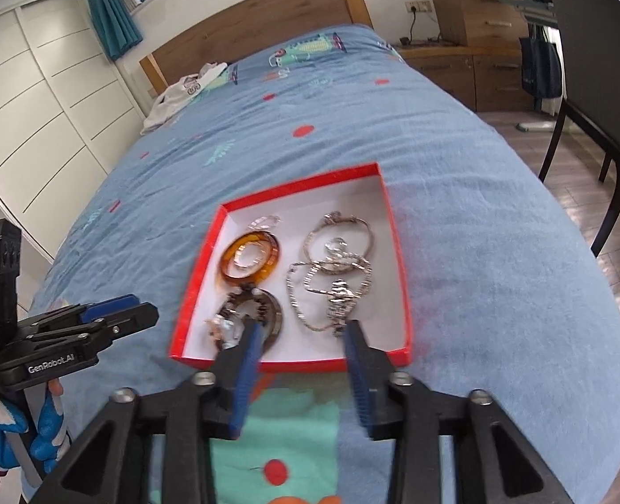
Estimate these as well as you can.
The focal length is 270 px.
Q1. What's the depth of the blue bedspread near (495, 203) in this frame in cm?
A1. 23.6

Q2. What's the depth of the wooden headboard near (252, 30) in this frame in cm?
A2. 127.0

Q3. What's the depth of the spot at (157, 77) in this frame in cm?
A3. 146.6

Q4. What's the depth of the spot at (266, 367) in this frame in cm?
A4. 19.3

